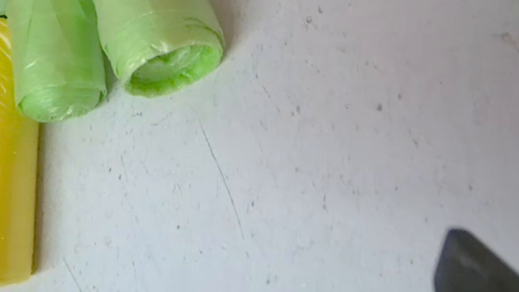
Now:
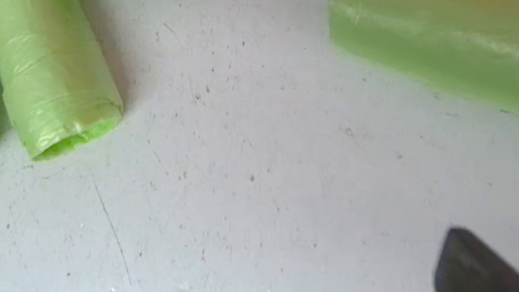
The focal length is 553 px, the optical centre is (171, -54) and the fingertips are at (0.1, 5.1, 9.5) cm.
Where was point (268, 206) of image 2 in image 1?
[403, 140]
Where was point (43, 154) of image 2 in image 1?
[136, 82]
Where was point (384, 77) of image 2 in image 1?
out of view
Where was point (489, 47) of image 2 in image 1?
out of view
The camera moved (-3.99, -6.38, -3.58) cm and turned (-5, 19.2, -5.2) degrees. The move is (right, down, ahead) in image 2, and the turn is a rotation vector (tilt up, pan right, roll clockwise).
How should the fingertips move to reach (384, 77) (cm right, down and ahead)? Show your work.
In image 1: out of view, so can't triangulate
Depth ≈ 26.7 cm
Right of the camera ≈ 10.3 cm
Down from the camera ≈ 5.9 cm
From the fingertips = (right, down, depth) - fingertips = (10.3, 5.9, 26.7) - (0.1, 5.1, 9.5) = (10.2, 0.8, 17.2) cm
Between the fingers? no
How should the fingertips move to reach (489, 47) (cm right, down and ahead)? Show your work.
In image 1: out of view, so can't triangulate
Depth ≈ 22.1 cm
Right of the camera ≈ 12.8 cm
Down from the camera ≈ 3.8 cm
From the fingertips = (right, down, depth) - fingertips = (12.8, 3.8, 22.1) - (0.1, 5.1, 9.5) = (12.7, -1.3, 12.6) cm
Between the fingers? no
